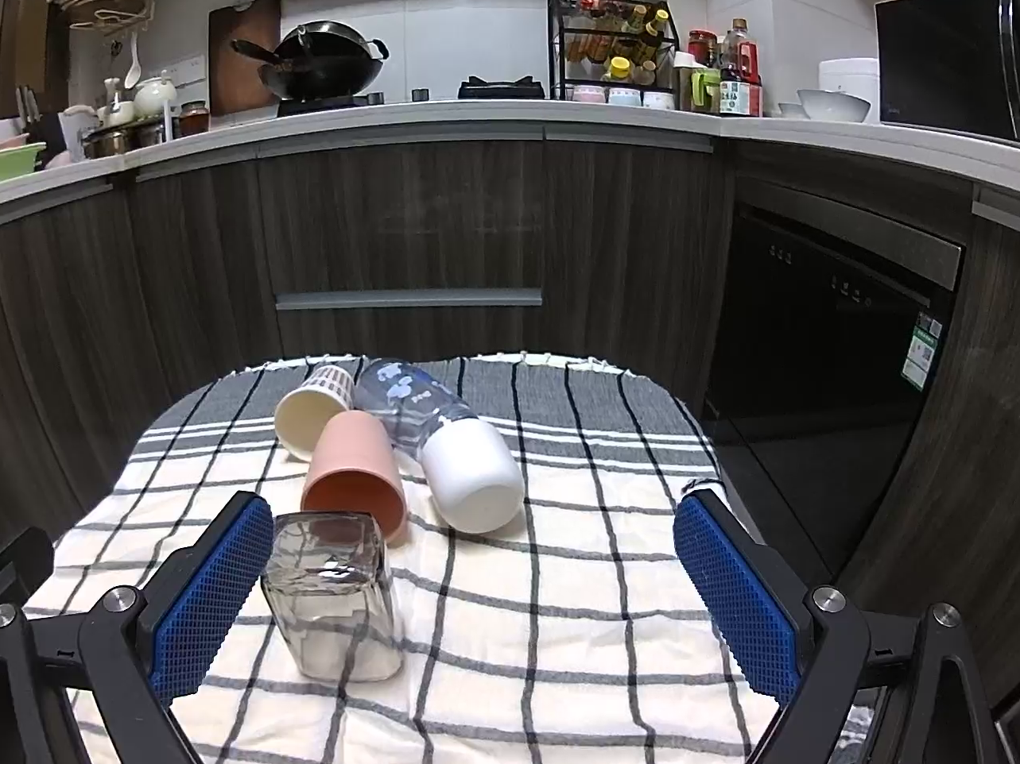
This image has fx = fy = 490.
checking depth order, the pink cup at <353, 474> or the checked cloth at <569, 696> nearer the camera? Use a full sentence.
Of the pink cup at <353, 474> and the checked cloth at <569, 696>, the lower depth value goes to the checked cloth.
